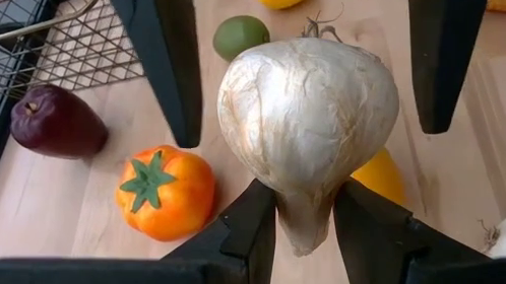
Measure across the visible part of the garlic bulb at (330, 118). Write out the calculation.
Real size ≈ 4.1 cm
Edges: (249, 169), (392, 81)
Apparent size = √((392 - 249)² + (169 - 81)²) = 168 px
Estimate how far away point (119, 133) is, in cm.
37.2
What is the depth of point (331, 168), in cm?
7.7
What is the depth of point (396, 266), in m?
0.062
